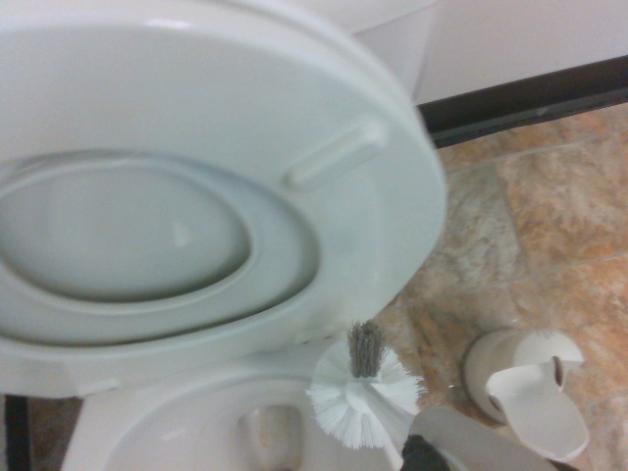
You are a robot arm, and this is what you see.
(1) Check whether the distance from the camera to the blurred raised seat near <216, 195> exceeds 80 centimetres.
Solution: no
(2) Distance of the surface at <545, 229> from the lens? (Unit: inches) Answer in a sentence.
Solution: The surface at <545, 229> lies at roughly 37.6 inches from the camera.
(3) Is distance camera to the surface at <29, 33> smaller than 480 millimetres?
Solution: yes
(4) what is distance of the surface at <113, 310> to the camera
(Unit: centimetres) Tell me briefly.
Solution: The surface at <113, 310> sits 40.6 centimetres from the camera.
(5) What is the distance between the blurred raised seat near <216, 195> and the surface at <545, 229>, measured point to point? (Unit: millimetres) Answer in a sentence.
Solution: The surface at <545, 229> lies at a distance from the blurred raised seat near <216, 195> of about 757 millimetres.
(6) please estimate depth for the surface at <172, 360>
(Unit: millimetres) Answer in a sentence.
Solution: Looking through the camera, the surface at <172, 360> is about 484 millimetres away.
